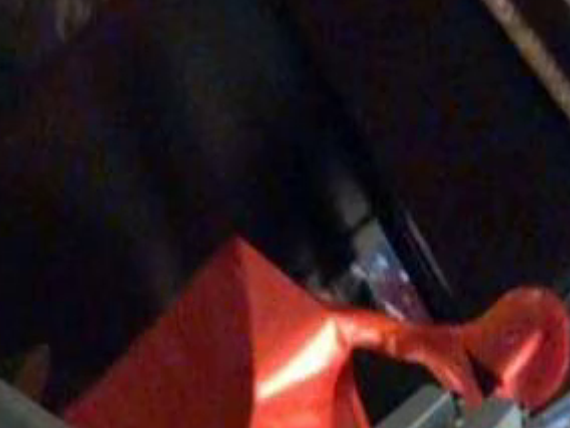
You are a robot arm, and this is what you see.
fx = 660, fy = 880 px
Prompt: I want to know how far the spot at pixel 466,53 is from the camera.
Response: roughly 0.559 meters

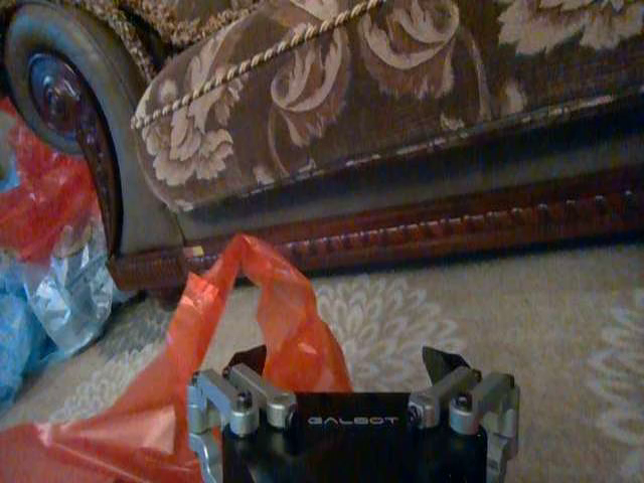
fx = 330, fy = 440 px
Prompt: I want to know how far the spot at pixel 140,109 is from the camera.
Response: roughly 0.623 meters

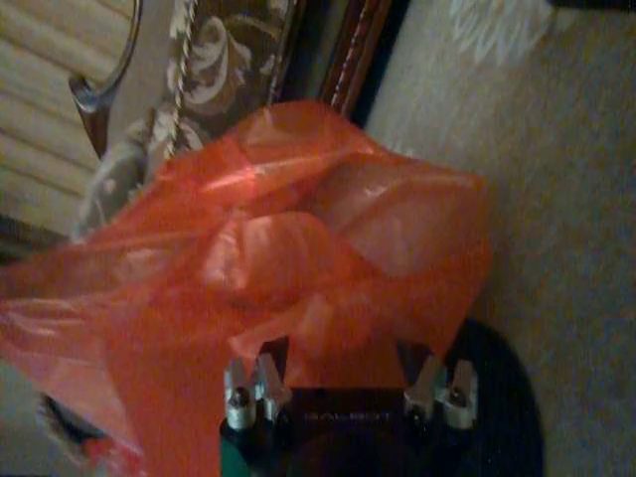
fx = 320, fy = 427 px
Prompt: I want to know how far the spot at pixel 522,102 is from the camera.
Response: roughly 0.460 meters

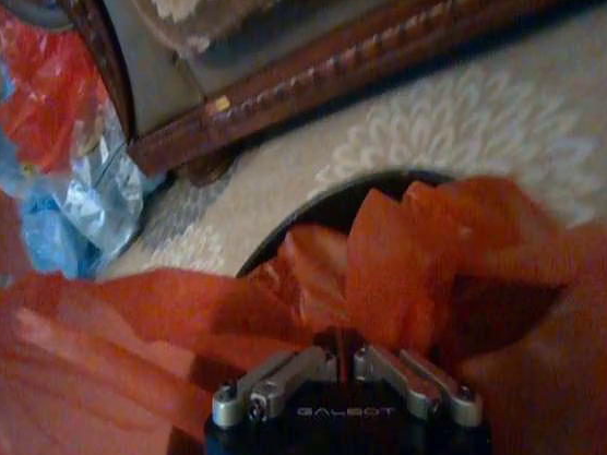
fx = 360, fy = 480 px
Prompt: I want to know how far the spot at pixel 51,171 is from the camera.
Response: roughly 0.920 meters

